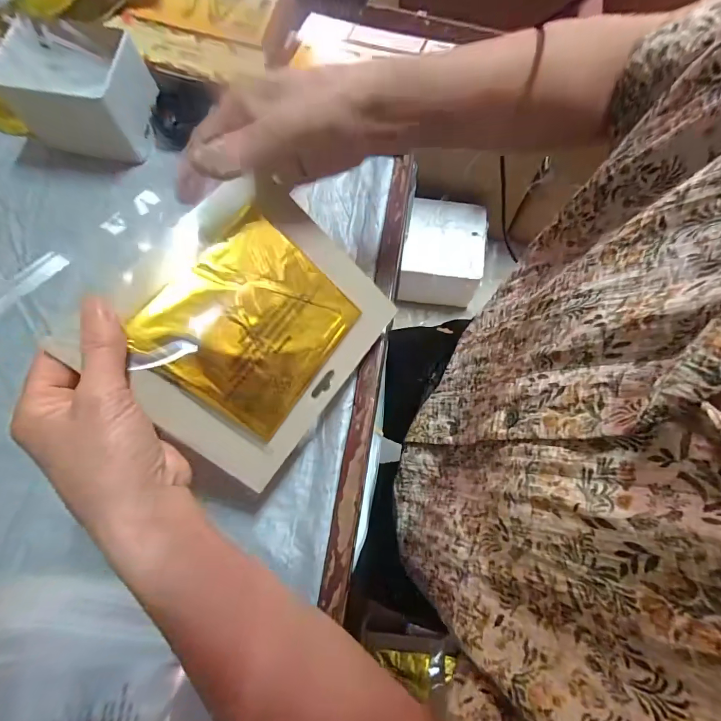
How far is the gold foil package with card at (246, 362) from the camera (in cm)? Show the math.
Endpoints: (151, 422), (333, 240)
True span ≈ 19.1 cm
Apparent span = √((333 − 151)² + (422 − 240)²) = 257 px
Focal length ≈ 390 px
Distance from the camera = focal length × true span / apparent span = 390 × 19.1 / 257 = 29.0 cm
